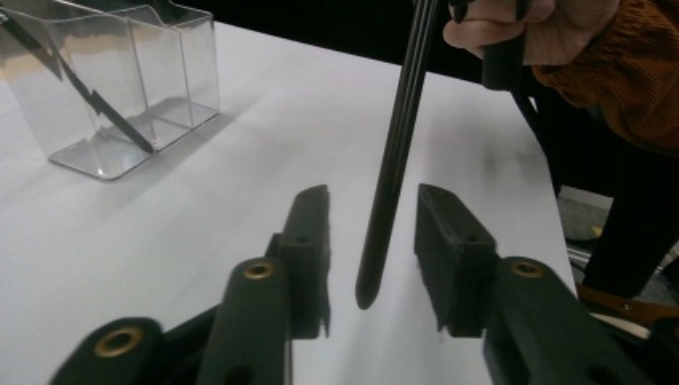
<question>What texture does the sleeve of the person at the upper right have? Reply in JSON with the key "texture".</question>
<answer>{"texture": "ribbed, like corduroy"}</answer>
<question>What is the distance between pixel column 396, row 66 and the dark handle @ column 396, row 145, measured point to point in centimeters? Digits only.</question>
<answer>43.8</answer>
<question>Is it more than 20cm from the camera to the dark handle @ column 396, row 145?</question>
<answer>No</answer>
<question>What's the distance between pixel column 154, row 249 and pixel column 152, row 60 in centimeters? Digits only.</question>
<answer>12.6</answer>
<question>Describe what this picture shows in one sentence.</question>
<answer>A dark, slender rod hangs between two black gripper jaws above a white table, with a clear compartmented container at the left and a person's hand at the upper right.</answer>
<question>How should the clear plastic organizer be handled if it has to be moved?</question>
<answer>Grip it gently by its outer walls and keep it upright so that nothing inside falls out.</answer>
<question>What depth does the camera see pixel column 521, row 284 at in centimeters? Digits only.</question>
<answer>6.5</answer>
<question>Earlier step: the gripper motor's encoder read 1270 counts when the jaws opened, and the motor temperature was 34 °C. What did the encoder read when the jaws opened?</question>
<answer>The encoder read 1270 counts.</answer>
